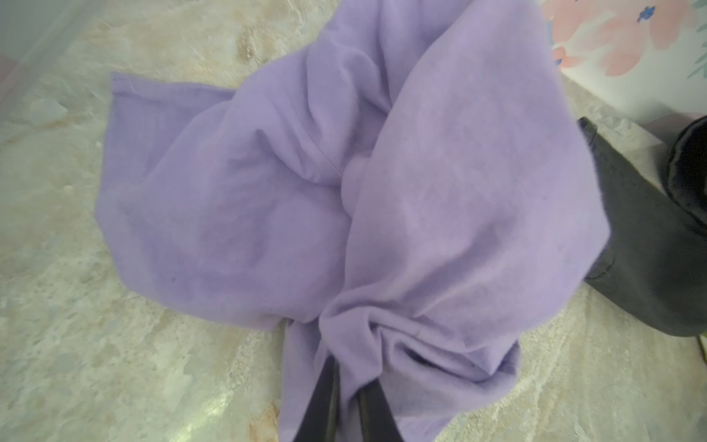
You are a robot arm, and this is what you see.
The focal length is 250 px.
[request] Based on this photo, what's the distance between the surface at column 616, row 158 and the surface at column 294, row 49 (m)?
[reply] About 0.336 m.
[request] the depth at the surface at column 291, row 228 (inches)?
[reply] It's roughly 5.3 in from the lens.
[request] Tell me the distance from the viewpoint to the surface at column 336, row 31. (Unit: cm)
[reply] Close to 14.0 cm.
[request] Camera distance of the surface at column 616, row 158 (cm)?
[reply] Estimated at 25.9 cm.
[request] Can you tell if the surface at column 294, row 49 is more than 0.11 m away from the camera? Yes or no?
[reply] Yes
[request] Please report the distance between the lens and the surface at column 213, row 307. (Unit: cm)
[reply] Looks like 12.7 cm.
